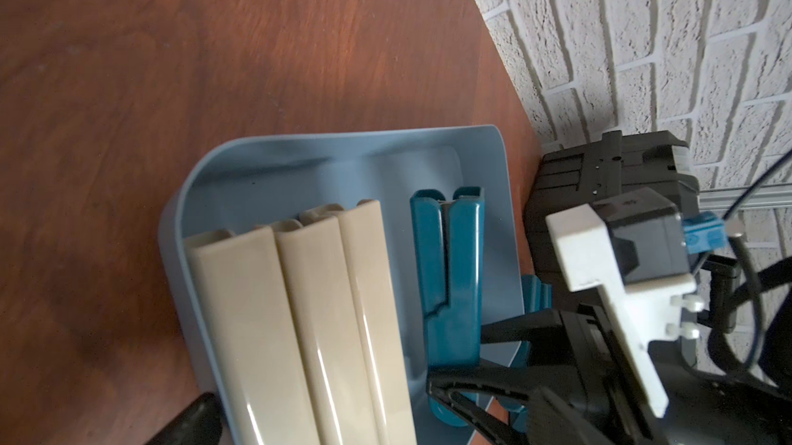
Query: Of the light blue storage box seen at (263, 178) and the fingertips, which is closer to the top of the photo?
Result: the light blue storage box seen at (263, 178)
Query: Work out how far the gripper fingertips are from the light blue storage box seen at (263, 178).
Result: 10.0 centimetres
